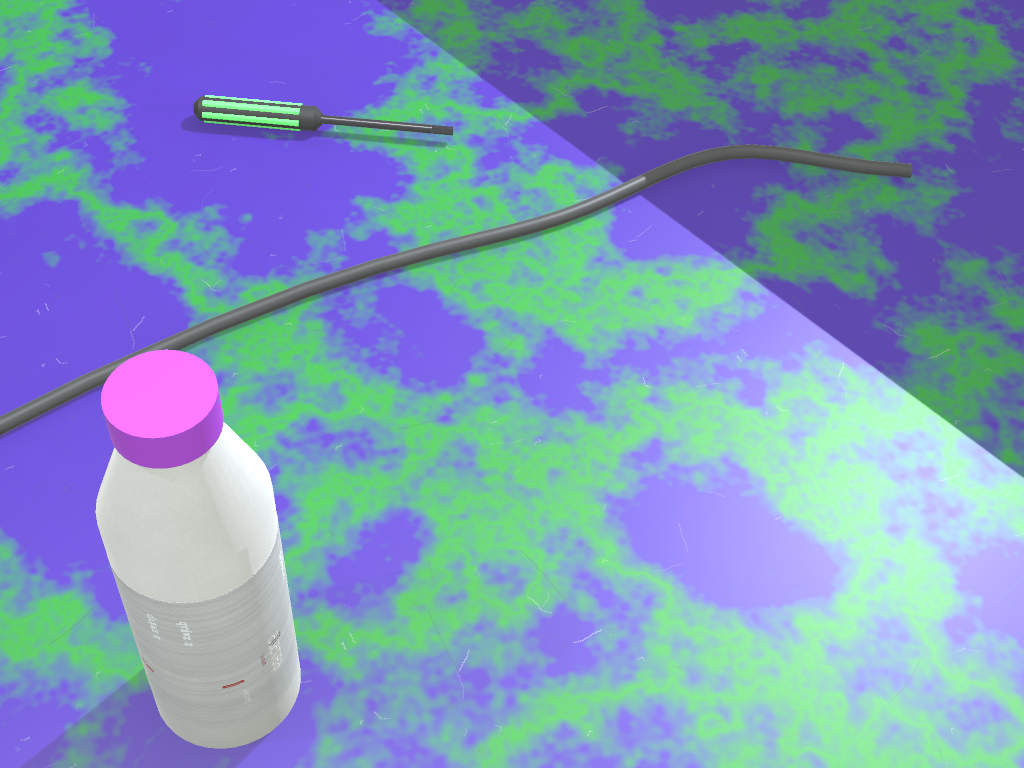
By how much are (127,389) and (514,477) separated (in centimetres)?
21.1

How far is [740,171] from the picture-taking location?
0.67 metres

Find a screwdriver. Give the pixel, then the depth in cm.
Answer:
(290, 116), 66.5 cm

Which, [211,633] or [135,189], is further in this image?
[135,189]

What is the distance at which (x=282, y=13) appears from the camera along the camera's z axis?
2.408 ft

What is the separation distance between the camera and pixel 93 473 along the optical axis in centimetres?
54.0

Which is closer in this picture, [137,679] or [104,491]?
[104,491]

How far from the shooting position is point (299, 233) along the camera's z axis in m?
0.63

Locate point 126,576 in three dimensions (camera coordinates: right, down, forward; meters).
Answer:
(-0.109, 0.054, 0.397)

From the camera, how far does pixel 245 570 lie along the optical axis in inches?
15.74

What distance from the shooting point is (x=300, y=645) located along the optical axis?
496mm

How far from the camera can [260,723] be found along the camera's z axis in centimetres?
46.6

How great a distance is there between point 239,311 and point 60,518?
116 millimetres

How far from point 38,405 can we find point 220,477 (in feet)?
0.67

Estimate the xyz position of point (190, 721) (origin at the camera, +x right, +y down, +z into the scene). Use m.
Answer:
(-0.105, 0.110, 0.457)

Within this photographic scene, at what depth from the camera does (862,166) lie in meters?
0.67

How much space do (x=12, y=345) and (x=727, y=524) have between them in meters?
0.30
